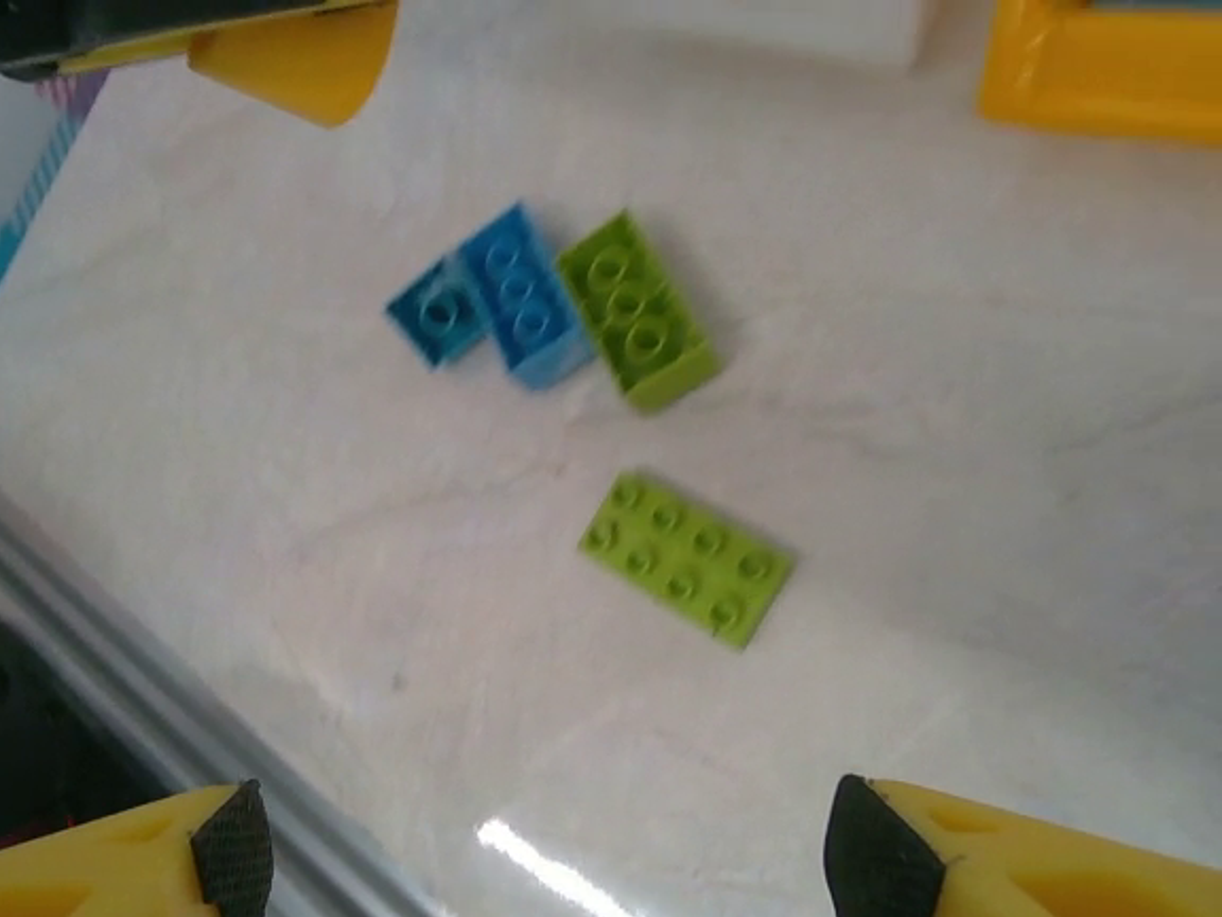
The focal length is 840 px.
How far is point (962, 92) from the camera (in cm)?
26.3
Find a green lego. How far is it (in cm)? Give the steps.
Position in the image: (673, 546)
Edge pixels: (603, 507), (770, 604)
Span in pixels = √((770 - 603)² + (604 - 507)²) = 193 px
Real span ≈ 6.3 cm
Distance from the camera = focal length × real span / span in pixels = 840 × 6.3 / 193 = 27.4 cm
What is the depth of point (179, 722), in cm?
36.0
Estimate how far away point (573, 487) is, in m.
0.30
